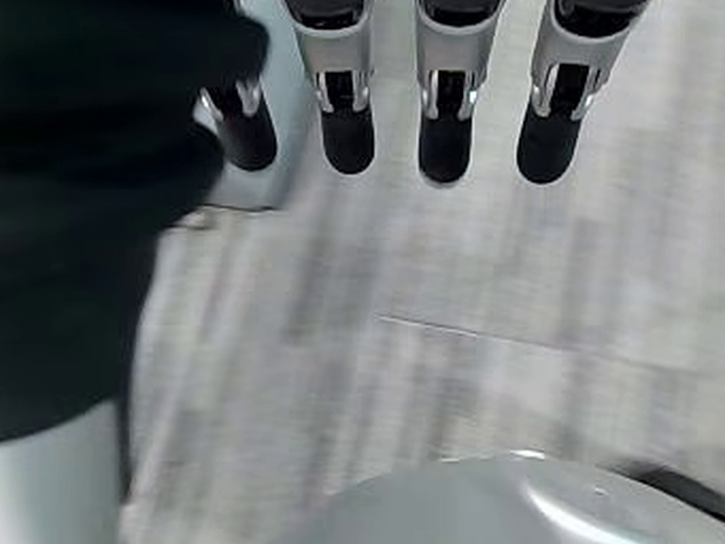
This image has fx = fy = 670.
<question>The surface at 226,324 or the surface at 589,52: which one is nearer the camera?</question>
<answer>The surface at 589,52.</answer>
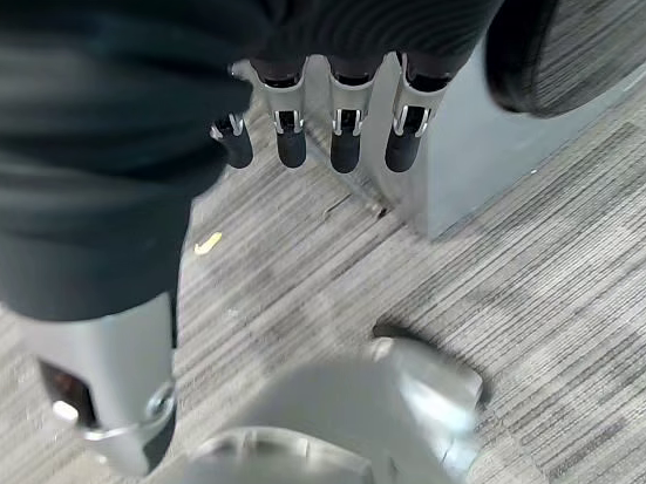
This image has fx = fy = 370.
<question>The surface at 137,397 or the surface at 286,434: which one is nearer the camera?</question>
<answer>The surface at 137,397.</answer>
